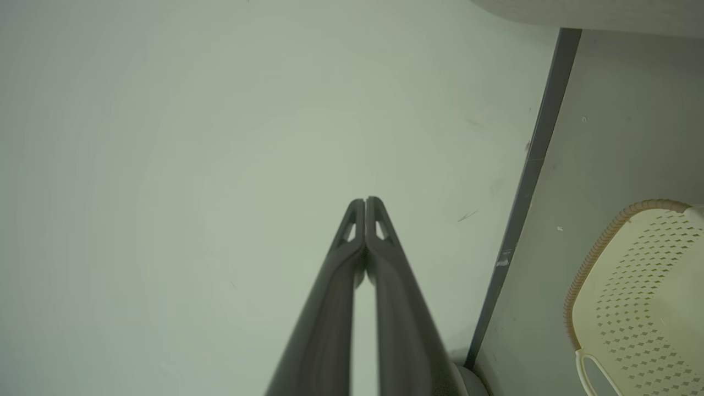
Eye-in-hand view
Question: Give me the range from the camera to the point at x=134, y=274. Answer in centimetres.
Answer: 58.2 cm

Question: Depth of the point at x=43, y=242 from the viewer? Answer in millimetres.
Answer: 500 mm

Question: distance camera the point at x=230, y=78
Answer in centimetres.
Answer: 44.7 cm

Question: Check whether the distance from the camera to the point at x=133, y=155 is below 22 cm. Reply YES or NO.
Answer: NO

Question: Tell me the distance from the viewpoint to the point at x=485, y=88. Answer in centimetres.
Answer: 53.3 cm

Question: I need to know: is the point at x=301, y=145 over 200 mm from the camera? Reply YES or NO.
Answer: YES

